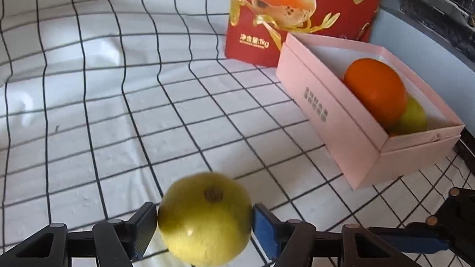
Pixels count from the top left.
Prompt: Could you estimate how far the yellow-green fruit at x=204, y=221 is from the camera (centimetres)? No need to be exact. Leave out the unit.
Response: 12

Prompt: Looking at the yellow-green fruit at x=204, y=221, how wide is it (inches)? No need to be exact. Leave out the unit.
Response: 2

